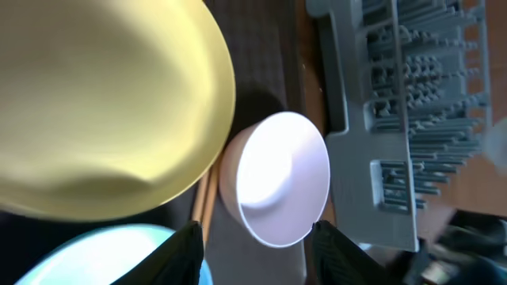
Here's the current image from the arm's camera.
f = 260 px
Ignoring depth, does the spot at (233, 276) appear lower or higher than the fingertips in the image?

lower

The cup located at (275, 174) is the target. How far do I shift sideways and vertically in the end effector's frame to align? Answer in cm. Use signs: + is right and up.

(2.2, -8.3)

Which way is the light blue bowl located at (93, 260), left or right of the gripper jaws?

left

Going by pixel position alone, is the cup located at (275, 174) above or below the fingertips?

above

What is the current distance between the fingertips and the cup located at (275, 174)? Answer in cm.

18.8

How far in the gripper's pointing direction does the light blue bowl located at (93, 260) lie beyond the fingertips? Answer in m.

0.046

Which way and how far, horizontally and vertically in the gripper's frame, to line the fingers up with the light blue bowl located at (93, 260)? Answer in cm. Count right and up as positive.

(-10.6, -7.2)

